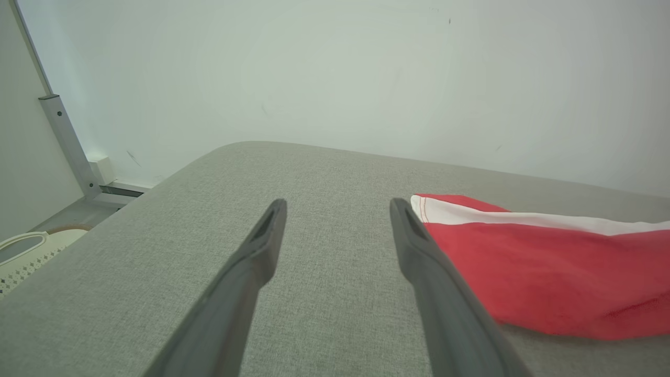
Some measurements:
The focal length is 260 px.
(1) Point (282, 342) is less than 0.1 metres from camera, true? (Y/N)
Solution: N
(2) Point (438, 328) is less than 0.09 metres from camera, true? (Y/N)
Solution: Y
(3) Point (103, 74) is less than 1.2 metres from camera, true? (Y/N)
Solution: Y
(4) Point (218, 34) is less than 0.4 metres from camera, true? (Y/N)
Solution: N
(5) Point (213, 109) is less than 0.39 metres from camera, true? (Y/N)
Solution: N
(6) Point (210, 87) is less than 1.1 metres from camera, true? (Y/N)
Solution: Y
